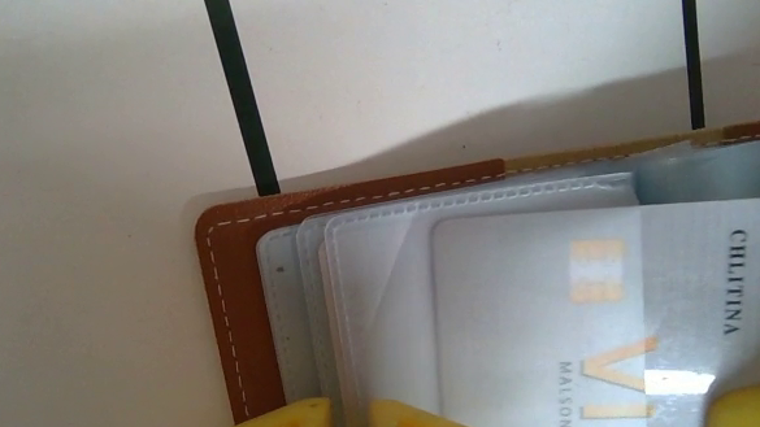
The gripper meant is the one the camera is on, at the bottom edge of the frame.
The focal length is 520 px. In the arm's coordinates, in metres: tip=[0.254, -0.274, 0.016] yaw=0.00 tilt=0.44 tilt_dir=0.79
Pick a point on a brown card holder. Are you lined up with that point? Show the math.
Brown card holder: pixel (230, 230)
Spot straight below the gripper: (349, 423)
Gap right in the picture ≈ -0.019 m
Gap up in the picture ≈ 0.036 m
Picture right, in the arm's axes = (cos(yaw), sin(yaw)) = (cos(0.00), sin(0.00)) = (1.000, 0.000)
Picture up, in the arm's axes = (-sin(yaw), cos(yaw)) = (0.000, 1.000)
Move = gap right × picture right + gap up × picture up = -0.019 × (1.000, 0.000) + 0.036 × (0.000, 1.000) = (-0.019, 0.036) m
Goal = tip + move = (0.254, -0.274) + (-0.019, 0.036) = (0.235, -0.238) m
Distance to move = √((-0.019)² + 0.036²) = 0.041 m
Lined up (within 0.02 m)? 0.041 ≥ 0.02, so no
